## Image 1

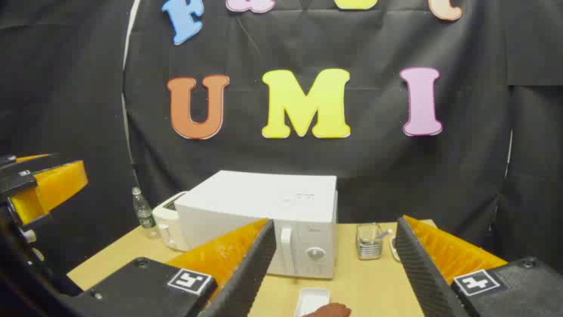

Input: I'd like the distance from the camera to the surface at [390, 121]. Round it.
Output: Close to 34 inches.
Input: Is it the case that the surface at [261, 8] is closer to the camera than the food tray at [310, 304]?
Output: no
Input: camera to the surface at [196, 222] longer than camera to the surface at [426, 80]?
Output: no
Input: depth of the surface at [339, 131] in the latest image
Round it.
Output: About 37 inches.
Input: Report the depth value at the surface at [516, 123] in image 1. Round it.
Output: About 25 inches from the camera.
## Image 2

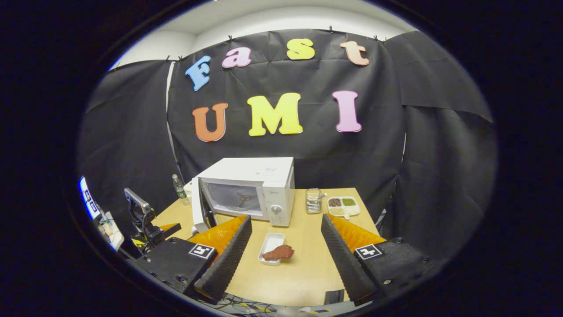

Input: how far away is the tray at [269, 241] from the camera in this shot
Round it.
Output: 18 inches, roughly.
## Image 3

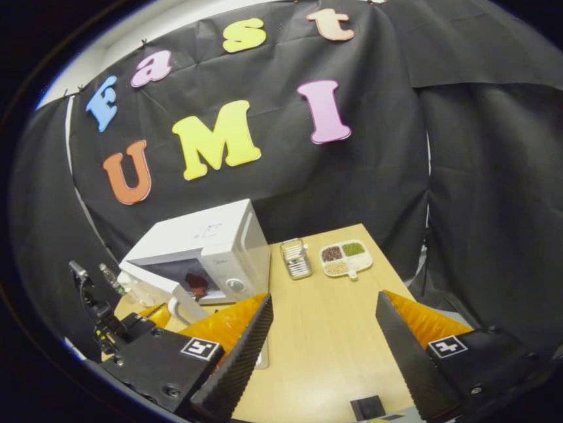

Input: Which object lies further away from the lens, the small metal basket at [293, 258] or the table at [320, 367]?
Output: The small metal basket.
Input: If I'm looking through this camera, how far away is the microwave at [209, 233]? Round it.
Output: Approximately 21 inches.
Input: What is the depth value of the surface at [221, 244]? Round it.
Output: Close to 18 inches.
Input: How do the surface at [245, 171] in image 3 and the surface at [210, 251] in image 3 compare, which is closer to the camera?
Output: The surface at [210, 251] in image 3, I think.
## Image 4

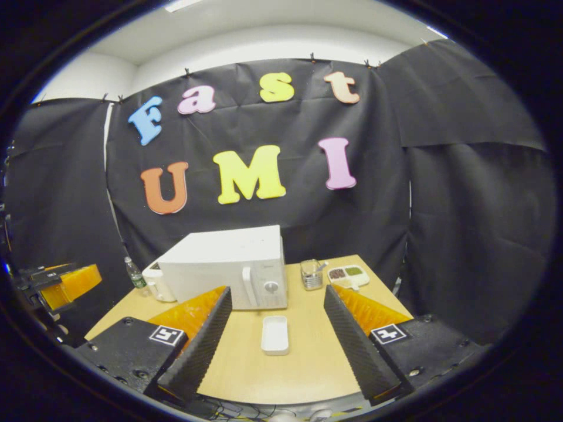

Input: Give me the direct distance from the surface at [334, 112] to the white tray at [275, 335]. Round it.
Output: It's about 47 inches.
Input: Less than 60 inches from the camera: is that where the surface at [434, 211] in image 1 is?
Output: yes
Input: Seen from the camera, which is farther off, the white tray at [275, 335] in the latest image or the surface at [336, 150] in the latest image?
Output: The surface at [336, 150] in the latest image is further.
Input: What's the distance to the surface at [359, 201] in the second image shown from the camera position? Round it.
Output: I'd say 26 inches.
